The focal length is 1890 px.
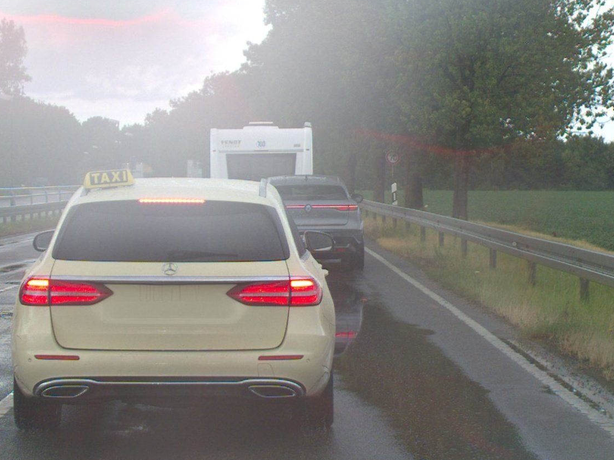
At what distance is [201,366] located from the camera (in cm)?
985

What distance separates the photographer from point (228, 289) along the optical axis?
391 inches

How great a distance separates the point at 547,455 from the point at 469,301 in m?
12.3

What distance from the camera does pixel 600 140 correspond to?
193 ft

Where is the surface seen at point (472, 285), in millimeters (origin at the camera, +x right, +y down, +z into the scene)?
(2109, 699, 24119)

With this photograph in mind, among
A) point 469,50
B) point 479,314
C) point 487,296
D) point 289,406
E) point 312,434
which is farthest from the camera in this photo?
point 469,50

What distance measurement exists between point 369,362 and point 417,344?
269 millimetres

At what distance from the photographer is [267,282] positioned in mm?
9970

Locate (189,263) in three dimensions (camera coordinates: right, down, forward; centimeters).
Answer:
(-62, 17, 991)

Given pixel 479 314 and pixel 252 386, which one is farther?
pixel 479 314

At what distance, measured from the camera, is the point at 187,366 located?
9.85 meters

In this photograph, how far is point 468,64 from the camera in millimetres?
68858

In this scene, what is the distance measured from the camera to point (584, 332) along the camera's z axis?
16.9 m

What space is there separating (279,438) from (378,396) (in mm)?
595

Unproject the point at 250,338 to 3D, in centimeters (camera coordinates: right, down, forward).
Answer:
(-30, 57, 994)

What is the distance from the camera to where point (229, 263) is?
9993mm

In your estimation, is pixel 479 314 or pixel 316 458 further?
pixel 479 314

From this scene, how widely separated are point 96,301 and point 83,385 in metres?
0.44

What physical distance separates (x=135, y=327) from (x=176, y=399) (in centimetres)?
43

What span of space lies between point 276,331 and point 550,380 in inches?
174

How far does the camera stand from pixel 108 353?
9.93m

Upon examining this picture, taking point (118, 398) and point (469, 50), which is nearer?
point (118, 398)

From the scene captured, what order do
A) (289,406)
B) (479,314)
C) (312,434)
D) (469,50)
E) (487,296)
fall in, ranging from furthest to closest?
(469,50) > (487,296) > (479,314) > (312,434) > (289,406)
